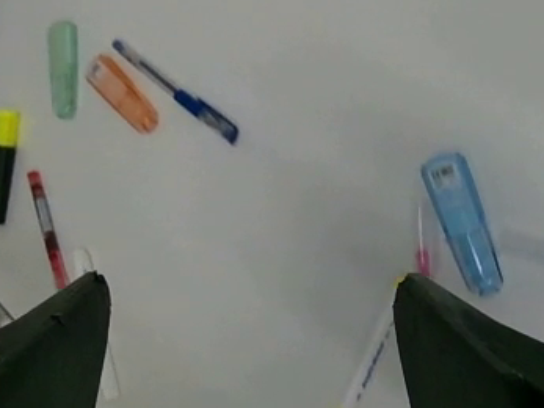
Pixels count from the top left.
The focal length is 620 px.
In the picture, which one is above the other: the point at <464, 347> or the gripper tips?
the gripper tips
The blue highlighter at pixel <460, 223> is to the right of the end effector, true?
yes
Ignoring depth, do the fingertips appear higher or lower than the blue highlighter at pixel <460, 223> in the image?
lower
